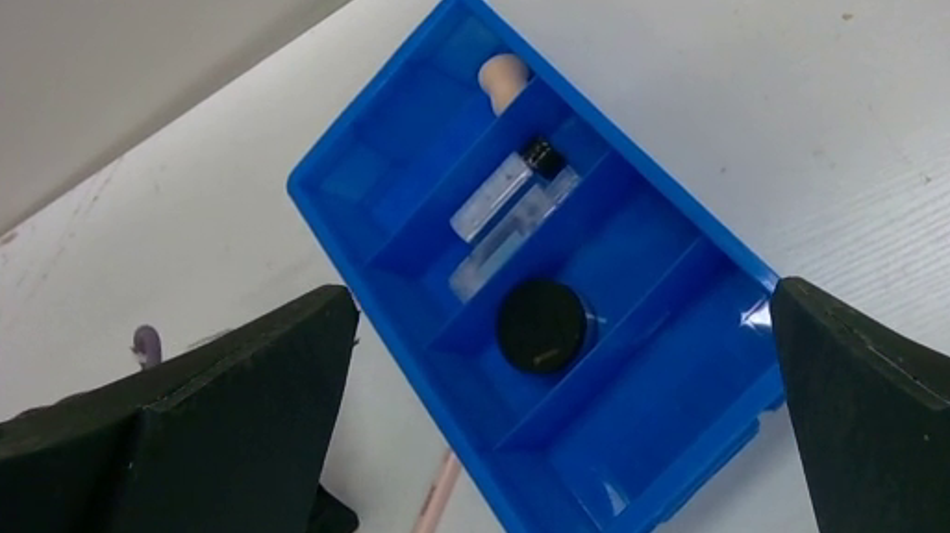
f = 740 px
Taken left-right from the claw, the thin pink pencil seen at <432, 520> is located 10.0 cm left.
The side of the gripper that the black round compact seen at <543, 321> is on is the left.
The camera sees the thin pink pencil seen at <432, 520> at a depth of 49.8 cm.
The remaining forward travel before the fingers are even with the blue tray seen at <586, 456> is 9.2 cm.
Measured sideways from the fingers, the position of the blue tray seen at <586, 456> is 0.5 cm right.
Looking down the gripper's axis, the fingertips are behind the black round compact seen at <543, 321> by 16.2 cm.
